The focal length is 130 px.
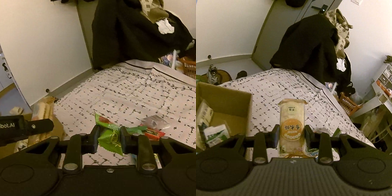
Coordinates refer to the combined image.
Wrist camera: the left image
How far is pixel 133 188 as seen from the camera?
0.140 feet

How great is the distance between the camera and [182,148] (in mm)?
66

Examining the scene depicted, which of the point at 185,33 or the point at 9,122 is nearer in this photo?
the point at 9,122

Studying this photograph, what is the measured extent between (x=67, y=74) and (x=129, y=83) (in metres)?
1.189

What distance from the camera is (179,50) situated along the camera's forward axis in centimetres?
52.1

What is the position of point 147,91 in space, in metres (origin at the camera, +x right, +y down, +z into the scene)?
(0.162, -0.021, 0.415)

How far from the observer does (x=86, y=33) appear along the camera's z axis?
1.443m

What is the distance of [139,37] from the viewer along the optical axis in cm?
48.5

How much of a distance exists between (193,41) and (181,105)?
37.6 centimetres

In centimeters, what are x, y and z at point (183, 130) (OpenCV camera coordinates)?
(20.6, 8.1, 26.8)

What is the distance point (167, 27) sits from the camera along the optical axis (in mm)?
481

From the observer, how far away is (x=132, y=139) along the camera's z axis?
93 mm

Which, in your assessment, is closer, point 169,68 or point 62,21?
point 169,68

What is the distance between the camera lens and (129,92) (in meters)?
0.434

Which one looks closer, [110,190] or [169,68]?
[110,190]

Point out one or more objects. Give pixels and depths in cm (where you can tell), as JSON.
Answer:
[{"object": "clear wrapper", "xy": [155, 120]}, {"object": "red packet", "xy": [153, 133], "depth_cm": 28.2}, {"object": "green wrapped snack", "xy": [111, 139], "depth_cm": 11.9}]

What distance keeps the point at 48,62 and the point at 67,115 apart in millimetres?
1083

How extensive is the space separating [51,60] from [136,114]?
1.257 metres
